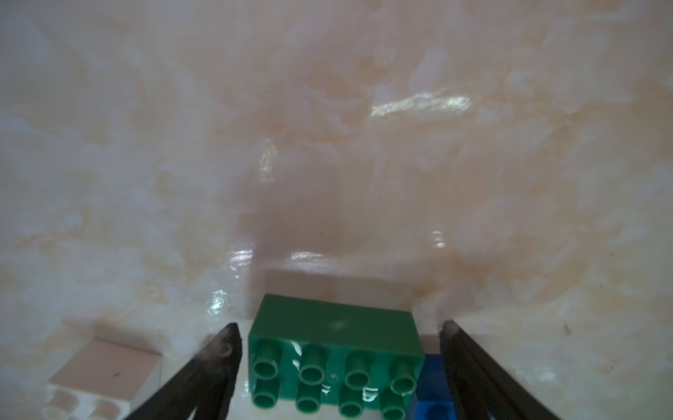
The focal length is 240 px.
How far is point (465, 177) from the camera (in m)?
0.082
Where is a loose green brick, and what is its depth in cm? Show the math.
Pixel: (335, 352)
Edges: (248, 349), (421, 369)
Size in pixels = √((421 - 248)² + (369 - 349)²) = 174 px
Physical size ≈ 6.3 cm
Distance from the camera = focal length · physical size / size in pixels = 240 · 6.3 / 174 = 8.7 cm
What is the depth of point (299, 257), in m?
0.094
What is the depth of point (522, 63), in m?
0.070
